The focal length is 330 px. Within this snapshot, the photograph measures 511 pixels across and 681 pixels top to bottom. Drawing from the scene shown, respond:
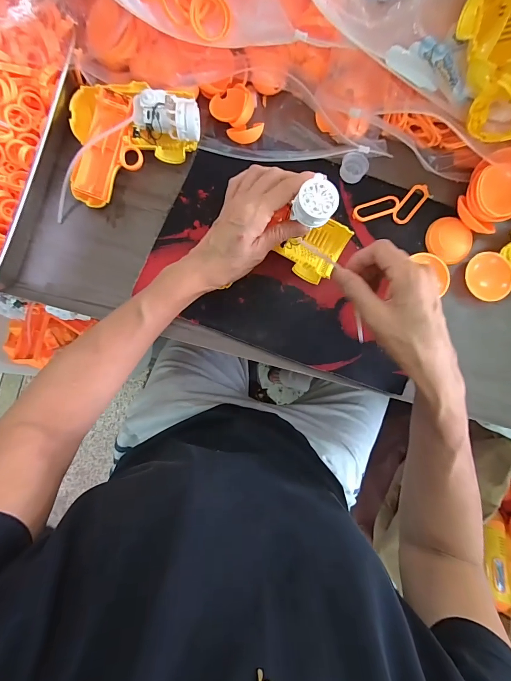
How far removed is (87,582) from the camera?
6.74 inches

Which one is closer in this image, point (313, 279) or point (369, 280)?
point (369, 280)

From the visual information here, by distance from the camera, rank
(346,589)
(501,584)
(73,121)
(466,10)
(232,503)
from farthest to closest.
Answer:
(501,584) → (73,121) → (466,10) → (232,503) → (346,589)

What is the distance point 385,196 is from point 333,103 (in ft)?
0.375

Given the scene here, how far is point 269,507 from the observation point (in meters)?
0.253

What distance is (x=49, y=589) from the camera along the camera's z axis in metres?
0.166

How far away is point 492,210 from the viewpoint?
0.355m

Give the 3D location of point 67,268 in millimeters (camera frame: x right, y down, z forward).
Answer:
(-214, -82, 372)

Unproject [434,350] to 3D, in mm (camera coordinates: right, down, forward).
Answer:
(141, 8, 258)

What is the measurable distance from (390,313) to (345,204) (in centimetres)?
17.8

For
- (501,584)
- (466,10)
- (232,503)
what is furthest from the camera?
(501,584)

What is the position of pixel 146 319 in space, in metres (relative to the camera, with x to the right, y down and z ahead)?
(-0.100, -0.019, 0.299)

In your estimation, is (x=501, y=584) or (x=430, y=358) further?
(x=501, y=584)

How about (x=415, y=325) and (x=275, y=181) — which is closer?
(x=415, y=325)

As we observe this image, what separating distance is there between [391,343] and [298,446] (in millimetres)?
219

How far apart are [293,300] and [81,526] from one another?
11.10 inches

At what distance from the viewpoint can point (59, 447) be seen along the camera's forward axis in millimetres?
275

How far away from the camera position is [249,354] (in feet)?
1.223

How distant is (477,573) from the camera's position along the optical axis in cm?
28.9

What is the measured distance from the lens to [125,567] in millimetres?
179

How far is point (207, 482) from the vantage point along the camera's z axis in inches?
10.18

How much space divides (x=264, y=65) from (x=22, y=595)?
484 mm

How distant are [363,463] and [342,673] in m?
0.396
